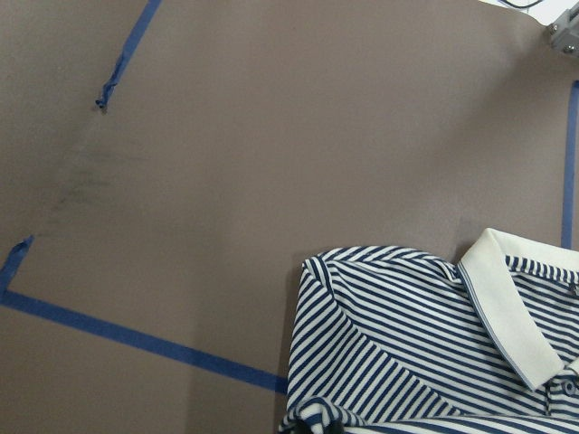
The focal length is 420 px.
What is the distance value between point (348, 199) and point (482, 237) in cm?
10.7

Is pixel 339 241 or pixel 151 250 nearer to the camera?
pixel 151 250

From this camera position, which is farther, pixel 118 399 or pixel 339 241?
pixel 339 241

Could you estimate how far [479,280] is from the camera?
31.5 cm

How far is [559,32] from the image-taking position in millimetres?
410

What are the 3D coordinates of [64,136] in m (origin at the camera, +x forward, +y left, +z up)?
(0.312, 0.167, 0.061)

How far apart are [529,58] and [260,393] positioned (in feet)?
1.314

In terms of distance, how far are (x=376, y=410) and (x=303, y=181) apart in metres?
0.173

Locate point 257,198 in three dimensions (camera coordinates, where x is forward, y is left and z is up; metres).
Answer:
(0.322, 0.025, 0.016)

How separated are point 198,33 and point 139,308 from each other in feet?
0.766

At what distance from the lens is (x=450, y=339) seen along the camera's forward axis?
1.007 ft

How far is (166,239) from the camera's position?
300 mm

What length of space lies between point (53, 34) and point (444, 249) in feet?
1.174

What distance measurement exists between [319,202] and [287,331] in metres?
0.101

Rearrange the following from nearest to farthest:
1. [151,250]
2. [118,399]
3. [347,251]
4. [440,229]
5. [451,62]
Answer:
1. [118,399]
2. [151,250]
3. [347,251]
4. [440,229]
5. [451,62]

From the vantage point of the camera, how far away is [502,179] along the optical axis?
14.38 inches

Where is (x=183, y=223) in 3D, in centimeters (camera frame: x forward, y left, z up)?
(30.6, 7.8, -0.3)

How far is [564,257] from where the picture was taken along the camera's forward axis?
1.135 feet

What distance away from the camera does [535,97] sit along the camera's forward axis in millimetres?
401

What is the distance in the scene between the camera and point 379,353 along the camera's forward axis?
0.293m

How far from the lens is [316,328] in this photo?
29.0 cm

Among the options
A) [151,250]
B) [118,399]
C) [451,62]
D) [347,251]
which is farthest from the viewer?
[451,62]

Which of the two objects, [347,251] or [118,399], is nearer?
[118,399]
